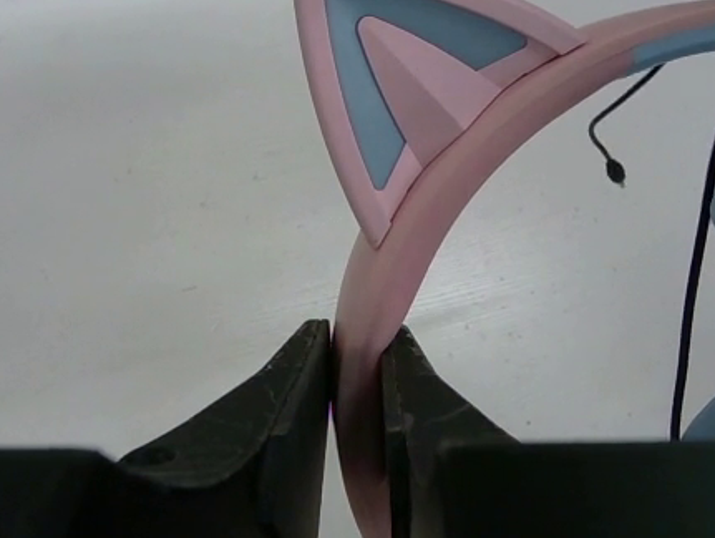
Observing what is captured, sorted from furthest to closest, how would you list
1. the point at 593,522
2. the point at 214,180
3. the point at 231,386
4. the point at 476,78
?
the point at 214,180, the point at 231,386, the point at 476,78, the point at 593,522

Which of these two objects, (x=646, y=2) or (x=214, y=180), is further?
(x=646, y=2)

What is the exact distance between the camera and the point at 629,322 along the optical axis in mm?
511

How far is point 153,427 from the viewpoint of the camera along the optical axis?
438 millimetres

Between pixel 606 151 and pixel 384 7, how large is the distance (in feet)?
1.578

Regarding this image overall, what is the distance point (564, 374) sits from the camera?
491 mm

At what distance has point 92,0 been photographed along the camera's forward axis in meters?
0.516

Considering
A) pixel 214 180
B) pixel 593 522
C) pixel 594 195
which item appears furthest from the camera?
pixel 594 195

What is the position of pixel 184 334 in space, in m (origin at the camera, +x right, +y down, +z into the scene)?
(-0.119, 0.045, 0.457)

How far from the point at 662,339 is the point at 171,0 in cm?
48.2

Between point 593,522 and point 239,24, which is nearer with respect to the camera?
point 593,522

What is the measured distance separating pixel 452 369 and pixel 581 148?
0.750ft

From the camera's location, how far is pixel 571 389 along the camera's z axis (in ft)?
1.602

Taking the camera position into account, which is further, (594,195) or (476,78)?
(594,195)

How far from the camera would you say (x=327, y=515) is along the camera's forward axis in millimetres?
440

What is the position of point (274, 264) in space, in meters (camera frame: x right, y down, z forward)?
(-0.060, -0.003, 0.481)

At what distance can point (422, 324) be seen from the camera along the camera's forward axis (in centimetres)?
48.5

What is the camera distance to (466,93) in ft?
0.390

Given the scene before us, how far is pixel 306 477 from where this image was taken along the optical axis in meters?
0.096

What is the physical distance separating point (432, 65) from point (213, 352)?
0.370m

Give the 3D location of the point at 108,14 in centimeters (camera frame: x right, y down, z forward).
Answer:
(-19.5, -20.0, 51.5)

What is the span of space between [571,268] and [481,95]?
1.400ft

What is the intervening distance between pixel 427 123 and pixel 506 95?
16mm
